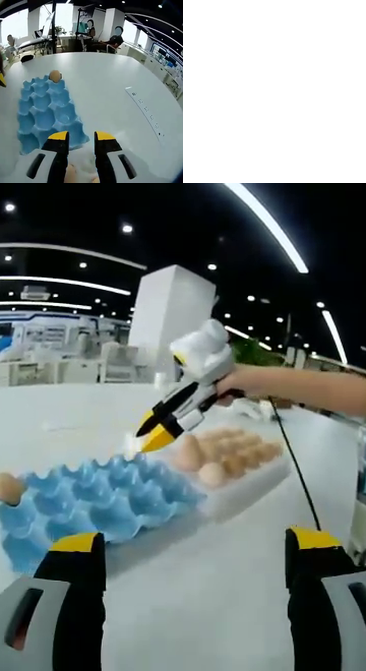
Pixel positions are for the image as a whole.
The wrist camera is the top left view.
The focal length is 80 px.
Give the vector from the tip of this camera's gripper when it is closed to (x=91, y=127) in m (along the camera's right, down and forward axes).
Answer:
(0.006, 0.027, 0.058)

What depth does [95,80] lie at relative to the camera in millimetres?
330

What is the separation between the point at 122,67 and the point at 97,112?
1.322 ft

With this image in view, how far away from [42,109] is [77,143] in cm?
10.8

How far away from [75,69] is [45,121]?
11.10 inches

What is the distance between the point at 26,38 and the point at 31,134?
4.857 meters

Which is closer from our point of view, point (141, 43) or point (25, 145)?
point (25, 145)

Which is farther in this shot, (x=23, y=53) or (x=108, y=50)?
(x=23, y=53)

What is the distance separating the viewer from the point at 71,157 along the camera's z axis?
100mm

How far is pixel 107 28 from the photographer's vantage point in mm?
3148

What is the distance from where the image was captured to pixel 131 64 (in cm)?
61.3

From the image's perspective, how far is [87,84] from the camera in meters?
0.303

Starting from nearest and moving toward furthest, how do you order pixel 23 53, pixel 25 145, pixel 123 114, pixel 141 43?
pixel 25 145
pixel 123 114
pixel 23 53
pixel 141 43

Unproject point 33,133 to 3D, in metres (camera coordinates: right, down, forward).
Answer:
(-0.111, 0.082, 0.110)

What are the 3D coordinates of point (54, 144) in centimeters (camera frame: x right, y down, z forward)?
(-3.8, 5.7, 6.6)

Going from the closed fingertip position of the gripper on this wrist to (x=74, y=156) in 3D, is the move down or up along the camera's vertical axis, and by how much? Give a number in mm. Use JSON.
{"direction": "down", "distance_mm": 51}

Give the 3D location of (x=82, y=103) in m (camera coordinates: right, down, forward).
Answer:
(-0.025, 0.036, 0.232)

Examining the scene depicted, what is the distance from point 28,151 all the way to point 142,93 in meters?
0.458

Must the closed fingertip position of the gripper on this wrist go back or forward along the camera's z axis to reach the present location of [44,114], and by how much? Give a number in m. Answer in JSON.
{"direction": "forward", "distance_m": 0.025}

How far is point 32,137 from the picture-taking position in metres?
0.108

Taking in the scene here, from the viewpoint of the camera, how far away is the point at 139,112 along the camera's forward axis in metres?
0.250

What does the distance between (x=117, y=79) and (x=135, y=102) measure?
0.457 feet

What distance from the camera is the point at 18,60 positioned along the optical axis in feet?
6.379

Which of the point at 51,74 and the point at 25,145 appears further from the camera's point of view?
the point at 51,74

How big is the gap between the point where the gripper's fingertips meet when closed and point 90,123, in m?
0.069

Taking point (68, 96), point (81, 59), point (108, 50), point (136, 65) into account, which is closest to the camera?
point (68, 96)

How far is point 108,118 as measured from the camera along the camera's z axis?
212 millimetres
